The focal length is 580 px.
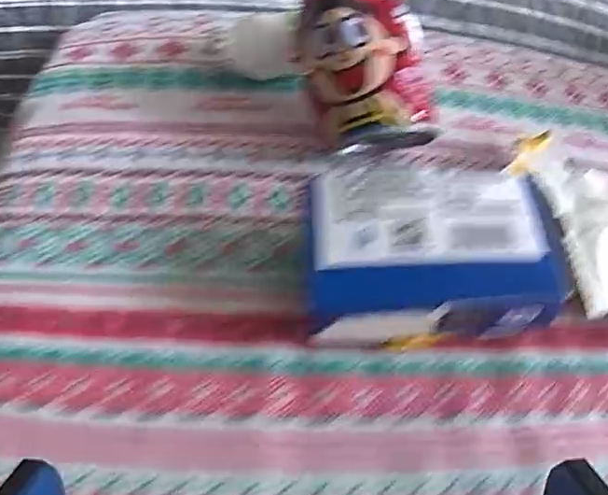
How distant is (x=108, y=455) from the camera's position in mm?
171

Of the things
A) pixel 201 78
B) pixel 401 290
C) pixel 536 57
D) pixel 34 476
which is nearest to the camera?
pixel 34 476

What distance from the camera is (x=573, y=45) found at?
1.251 feet

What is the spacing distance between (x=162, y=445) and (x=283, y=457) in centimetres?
4.0

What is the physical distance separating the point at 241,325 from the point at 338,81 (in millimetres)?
114

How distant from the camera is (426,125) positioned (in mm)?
247

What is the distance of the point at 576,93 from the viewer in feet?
1.14

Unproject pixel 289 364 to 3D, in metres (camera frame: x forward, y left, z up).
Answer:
(0.201, 0.005, -0.041)

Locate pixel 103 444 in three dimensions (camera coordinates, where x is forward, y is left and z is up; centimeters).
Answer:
(17.4, 6.7, -6.4)

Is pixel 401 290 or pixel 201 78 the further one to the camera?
pixel 201 78

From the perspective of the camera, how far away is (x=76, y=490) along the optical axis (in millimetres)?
162

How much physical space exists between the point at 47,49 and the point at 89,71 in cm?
11.0

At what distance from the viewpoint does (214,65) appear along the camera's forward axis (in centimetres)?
31.6

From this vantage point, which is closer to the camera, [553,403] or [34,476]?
[34,476]

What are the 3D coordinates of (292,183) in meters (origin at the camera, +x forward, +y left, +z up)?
(0.263, 0.005, 0.029)

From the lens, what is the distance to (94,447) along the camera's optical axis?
0.17m

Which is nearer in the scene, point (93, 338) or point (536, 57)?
point (93, 338)

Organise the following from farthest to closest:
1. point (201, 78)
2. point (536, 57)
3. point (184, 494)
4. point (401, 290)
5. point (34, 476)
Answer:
point (536, 57), point (201, 78), point (401, 290), point (184, 494), point (34, 476)

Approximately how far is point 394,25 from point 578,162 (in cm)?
13.7

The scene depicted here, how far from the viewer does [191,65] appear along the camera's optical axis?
0.31 meters

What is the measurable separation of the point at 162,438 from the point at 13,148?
0.18 meters

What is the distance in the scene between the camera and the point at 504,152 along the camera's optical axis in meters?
0.30

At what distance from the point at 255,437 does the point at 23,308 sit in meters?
0.10
